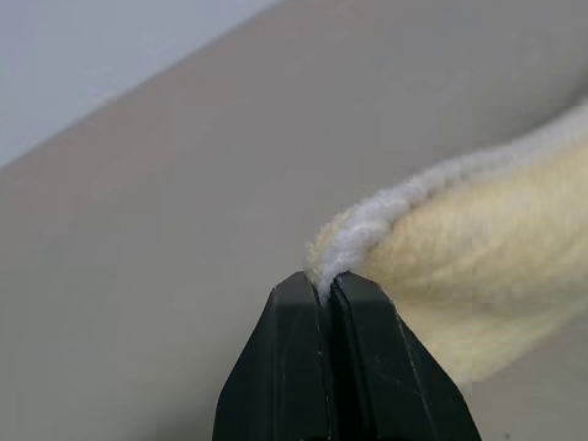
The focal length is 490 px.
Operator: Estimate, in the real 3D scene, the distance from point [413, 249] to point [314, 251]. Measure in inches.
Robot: 0.8 inches
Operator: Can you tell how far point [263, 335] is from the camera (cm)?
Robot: 7.3 centimetres
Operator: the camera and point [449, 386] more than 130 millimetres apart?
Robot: no
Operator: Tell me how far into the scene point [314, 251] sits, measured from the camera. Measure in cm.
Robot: 9.4 centimetres
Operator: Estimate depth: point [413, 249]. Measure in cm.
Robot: 9.9 centimetres
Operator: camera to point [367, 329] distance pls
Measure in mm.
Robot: 72 millimetres
